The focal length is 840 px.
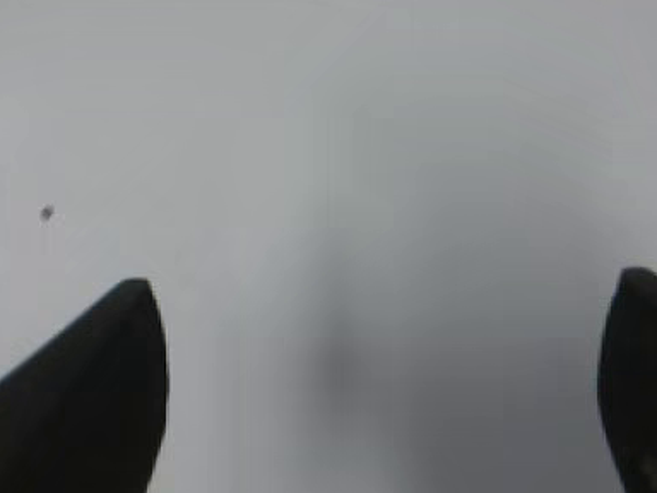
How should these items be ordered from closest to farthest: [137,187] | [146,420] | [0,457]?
[0,457] < [146,420] < [137,187]

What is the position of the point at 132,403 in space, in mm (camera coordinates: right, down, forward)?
(-24, 19, 109)

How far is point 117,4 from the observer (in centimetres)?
23.8

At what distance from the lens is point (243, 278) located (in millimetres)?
247

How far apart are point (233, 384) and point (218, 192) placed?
0.055 m

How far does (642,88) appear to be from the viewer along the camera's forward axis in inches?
10.20

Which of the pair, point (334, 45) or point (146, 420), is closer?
point (146, 420)

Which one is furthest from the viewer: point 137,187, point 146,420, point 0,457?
point 137,187

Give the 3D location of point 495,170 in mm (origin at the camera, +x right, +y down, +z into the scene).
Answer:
(51, -23, 255)

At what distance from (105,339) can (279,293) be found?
14.7 centimetres

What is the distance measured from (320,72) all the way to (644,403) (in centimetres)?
16.3

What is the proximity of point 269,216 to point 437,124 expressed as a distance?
5.8 cm

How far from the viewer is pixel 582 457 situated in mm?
264

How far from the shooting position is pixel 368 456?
10.06 inches

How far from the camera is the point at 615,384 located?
116 millimetres

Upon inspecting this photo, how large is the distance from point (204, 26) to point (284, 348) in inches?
3.78

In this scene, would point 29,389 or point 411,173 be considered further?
point 411,173

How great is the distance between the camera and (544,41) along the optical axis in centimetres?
25.4

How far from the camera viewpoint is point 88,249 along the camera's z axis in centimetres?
24.1

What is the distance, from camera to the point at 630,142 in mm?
260

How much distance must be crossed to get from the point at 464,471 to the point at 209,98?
13.5cm

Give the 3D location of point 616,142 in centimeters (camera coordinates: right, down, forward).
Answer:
(9.1, -3.3, 25.9)
